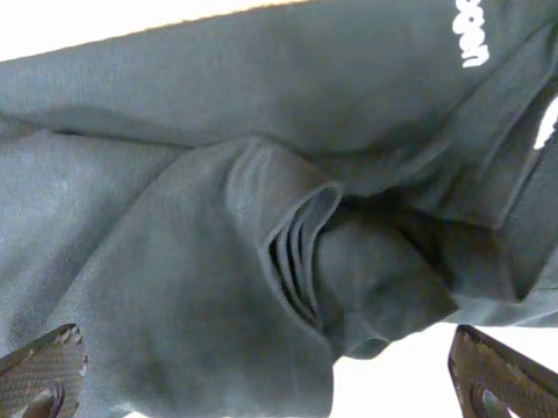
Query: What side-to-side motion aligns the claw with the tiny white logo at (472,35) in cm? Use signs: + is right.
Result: 9
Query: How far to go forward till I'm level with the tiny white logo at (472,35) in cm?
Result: 11
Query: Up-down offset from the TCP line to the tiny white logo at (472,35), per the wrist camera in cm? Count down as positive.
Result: -7
